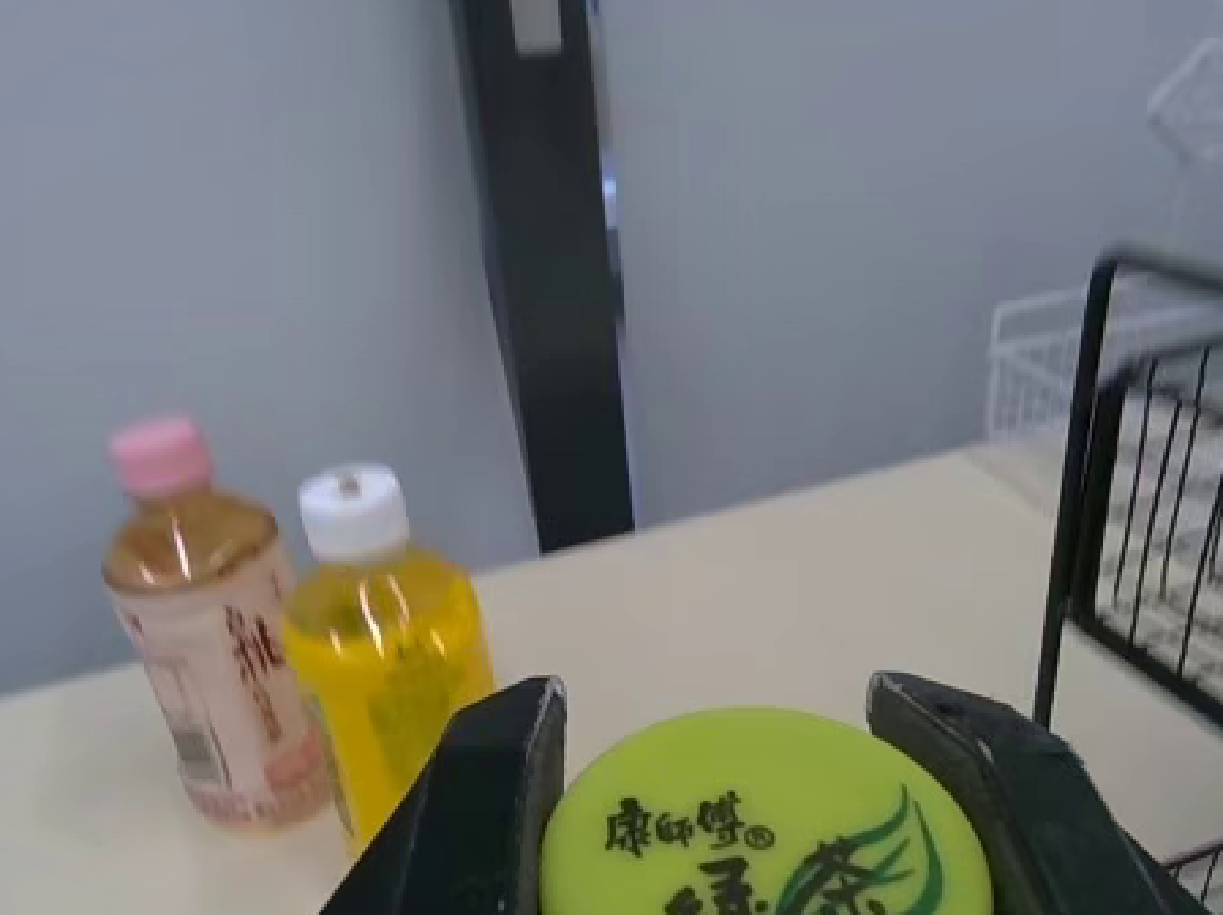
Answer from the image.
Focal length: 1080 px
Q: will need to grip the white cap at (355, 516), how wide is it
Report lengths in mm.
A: 29
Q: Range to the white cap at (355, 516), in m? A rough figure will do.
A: 0.30
